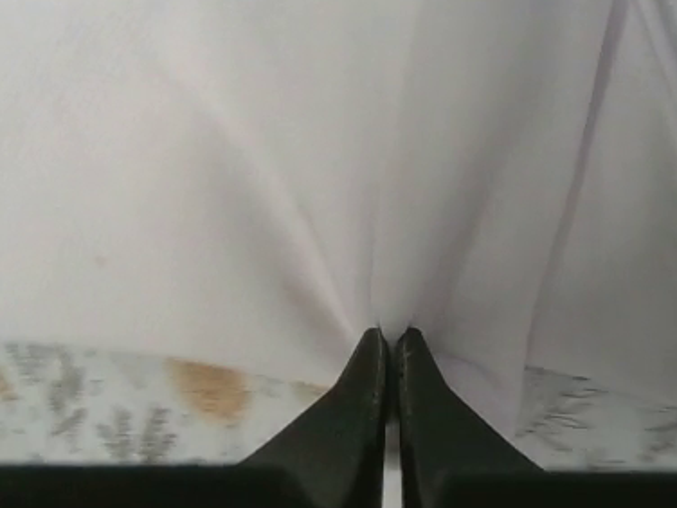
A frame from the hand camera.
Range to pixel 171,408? 226mm
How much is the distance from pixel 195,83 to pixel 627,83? 103mm
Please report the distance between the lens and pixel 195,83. 179mm
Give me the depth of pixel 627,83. 132mm
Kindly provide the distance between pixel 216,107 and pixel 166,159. 24mm
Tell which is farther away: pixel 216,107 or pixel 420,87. pixel 216,107
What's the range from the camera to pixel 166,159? 193mm
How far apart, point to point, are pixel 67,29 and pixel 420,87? 104mm
